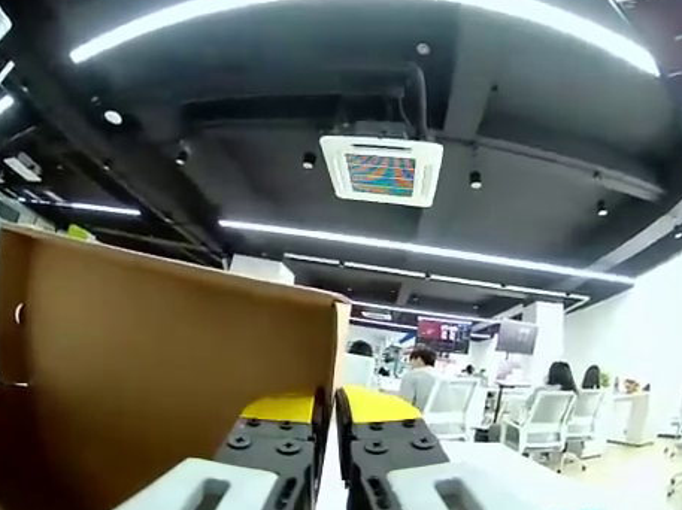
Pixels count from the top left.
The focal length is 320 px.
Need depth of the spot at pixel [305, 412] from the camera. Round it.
0.1 meters
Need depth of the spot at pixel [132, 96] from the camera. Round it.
2.3 meters
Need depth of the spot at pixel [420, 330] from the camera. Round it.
3.3 meters
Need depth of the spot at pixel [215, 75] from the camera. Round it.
2.1 meters
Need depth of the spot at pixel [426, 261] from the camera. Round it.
4.6 meters
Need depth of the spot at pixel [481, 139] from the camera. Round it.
2.4 meters
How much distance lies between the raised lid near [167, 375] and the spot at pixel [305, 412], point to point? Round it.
0.1 meters
